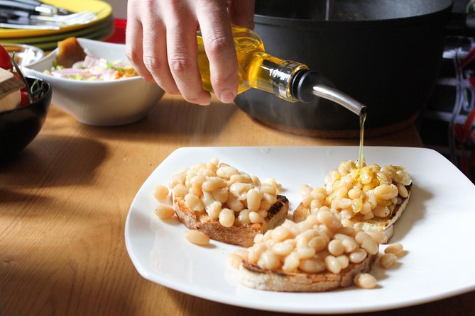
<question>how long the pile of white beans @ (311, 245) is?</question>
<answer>111 mm.</answer>
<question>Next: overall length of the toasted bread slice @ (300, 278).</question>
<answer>I'd put the toasted bread slice @ (300, 278) at 96 mm.</answer>
